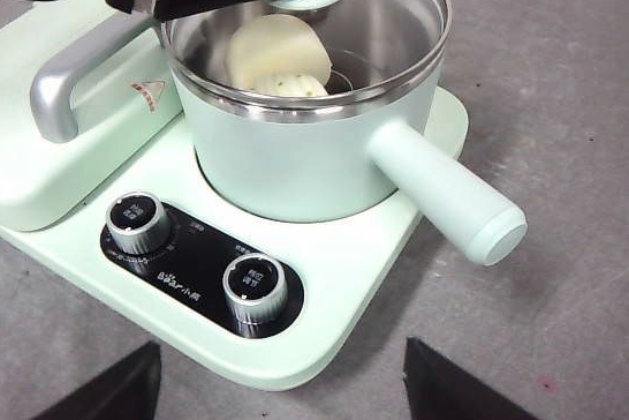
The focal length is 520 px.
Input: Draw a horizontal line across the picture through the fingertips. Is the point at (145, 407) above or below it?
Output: below
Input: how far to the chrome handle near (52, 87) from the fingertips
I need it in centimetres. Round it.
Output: 25 cm
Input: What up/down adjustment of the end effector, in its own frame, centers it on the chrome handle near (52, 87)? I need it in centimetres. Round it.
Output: up: 4 cm
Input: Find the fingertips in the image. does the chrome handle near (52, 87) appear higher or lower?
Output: higher
